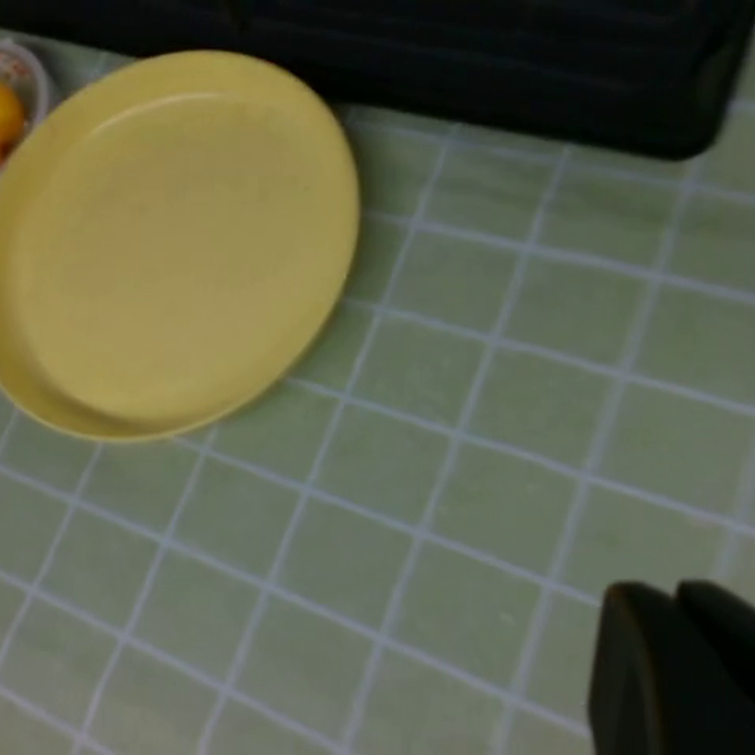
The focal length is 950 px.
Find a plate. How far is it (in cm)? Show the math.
Location: (167, 235)
Opposite edges: (11, 398), (315, 95)
Size in the image = sqrt((315 - 11)^2 + (398 - 95)^2) = 429 px
Actual size: about 19.0 cm
Depth = focal length * actual size / size in the image = 950 * 19.0 / 429 = 42.1 cm
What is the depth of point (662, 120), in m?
0.373
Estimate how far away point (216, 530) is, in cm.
38.9
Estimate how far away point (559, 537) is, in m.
0.344
